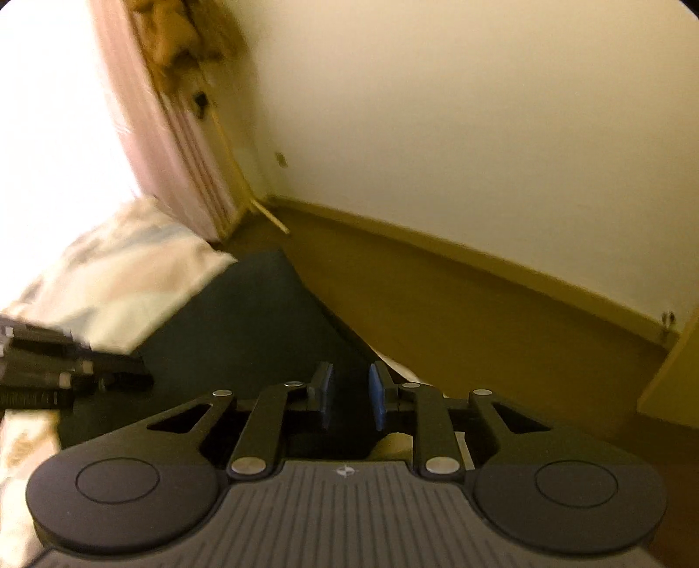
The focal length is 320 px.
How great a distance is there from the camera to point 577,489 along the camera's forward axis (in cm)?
4.1

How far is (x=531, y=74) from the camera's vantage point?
2.005 feet

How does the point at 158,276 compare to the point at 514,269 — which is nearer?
the point at 158,276

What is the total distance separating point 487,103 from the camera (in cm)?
77.2

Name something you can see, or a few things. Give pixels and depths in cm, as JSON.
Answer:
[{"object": "pink curtain", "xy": [175, 144], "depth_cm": 137.5}]

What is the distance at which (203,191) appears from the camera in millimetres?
1588

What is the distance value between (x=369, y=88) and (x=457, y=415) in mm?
1227

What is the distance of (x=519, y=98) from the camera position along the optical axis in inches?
27.14

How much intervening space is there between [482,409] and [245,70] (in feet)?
6.059

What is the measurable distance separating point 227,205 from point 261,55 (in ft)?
2.806

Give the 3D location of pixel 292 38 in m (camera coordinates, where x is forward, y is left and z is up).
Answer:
(1.048, 0.226, 1.080)

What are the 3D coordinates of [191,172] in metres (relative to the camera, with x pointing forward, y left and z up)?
(1.502, 0.816, 0.649)

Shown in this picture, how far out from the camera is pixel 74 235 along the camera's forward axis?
1.222 m

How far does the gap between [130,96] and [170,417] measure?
1.833m

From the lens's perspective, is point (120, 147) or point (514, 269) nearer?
point (514, 269)

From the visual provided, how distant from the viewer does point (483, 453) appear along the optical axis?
0.226 ft

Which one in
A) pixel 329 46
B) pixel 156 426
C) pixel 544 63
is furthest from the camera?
pixel 329 46

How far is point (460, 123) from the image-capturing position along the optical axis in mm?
889
